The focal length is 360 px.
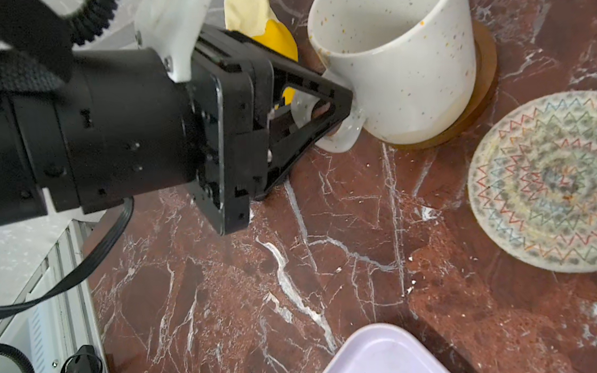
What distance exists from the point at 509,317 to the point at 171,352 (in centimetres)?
30.5

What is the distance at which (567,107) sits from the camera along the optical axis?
219 mm

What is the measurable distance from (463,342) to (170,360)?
0.28m

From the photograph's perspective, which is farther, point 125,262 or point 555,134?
point 125,262

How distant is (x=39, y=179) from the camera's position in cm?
12.9

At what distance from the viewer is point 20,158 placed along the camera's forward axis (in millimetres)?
124

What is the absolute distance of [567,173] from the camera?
206mm

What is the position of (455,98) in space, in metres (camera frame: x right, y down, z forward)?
(0.100, -0.052, 0.226)

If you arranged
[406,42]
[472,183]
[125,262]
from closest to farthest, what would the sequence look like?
[406,42], [472,183], [125,262]

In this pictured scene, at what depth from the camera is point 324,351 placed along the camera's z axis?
26.4cm

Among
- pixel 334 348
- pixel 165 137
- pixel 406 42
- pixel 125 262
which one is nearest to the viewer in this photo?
pixel 165 137

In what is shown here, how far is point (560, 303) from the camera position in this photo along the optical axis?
191mm

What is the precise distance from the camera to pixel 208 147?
0.482ft

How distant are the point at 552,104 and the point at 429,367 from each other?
174 mm

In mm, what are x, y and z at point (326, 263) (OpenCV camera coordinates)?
(23, 59, 290)

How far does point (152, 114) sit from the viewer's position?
144 mm

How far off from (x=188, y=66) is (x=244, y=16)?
29.8 cm

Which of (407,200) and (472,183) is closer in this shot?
(472,183)

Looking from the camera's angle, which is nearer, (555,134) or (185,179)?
(185,179)

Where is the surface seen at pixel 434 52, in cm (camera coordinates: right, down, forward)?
(7.3, -6.7, 19.4)

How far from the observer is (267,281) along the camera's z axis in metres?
0.32

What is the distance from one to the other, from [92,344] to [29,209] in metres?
0.38

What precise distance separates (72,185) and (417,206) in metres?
0.21
